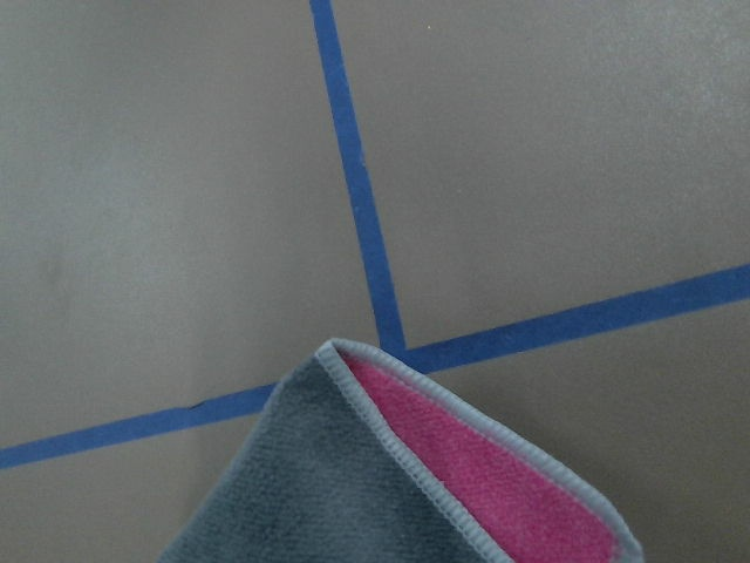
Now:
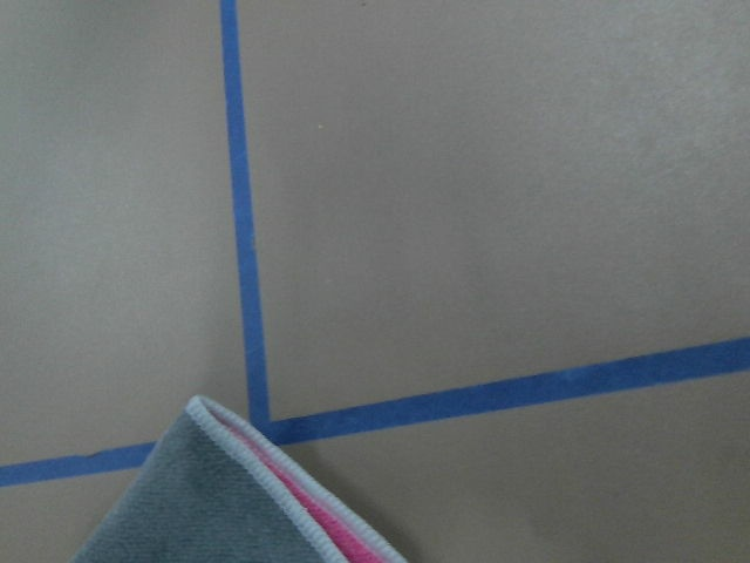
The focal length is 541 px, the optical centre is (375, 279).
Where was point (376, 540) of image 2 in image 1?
[562, 466]
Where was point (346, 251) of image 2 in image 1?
[480, 154]
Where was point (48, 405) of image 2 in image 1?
[139, 358]
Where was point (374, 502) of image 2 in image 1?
[546, 428]
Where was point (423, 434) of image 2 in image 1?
[600, 346]
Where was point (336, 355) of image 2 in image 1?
[481, 270]
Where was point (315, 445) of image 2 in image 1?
[468, 369]
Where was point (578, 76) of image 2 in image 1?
out of view
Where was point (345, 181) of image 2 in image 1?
[469, 78]
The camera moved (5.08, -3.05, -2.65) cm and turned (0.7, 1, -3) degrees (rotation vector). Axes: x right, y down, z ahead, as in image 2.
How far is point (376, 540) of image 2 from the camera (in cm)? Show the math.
Match in image 1: (562, 466)
Lens distortion: small
With the camera's turn undone = (562, 466) rotated by (-0.7, -1, 3) degrees = (542, 482)
Shift in x = 542 − 376 = 166 px
Pixels from centre = 542 − 375 = 167 px
Depth = (focal length × move right − pixels from centre × move ahead) ÷ shift = (541 × 5.08 − 167 × (-2.65)) ÷ 166 = (2748.28 − (-442.55)) ÷ 166 = 3190.83 ÷ 166 = 19.2 cm
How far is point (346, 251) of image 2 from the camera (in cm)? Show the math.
Match in image 1: (480, 154)
Lens distortion: small
With the camera's turn undone = (480, 154) rotated by (-0.7, -1, 3) degrees = (476, 167)
Shift in x = 476 − 346 = 130 px
Pixels from centre = 476 − 375 = 101 px
Depth = (focal length × move right − pixels from centre × move ahead) ÷ shift = (541 × 5.08 − 101 × (-2.65)) ÷ 130 = (2748.28 − (-267.65)) ÷ 130 = 3015.93 ÷ 130 = 23.2 cm
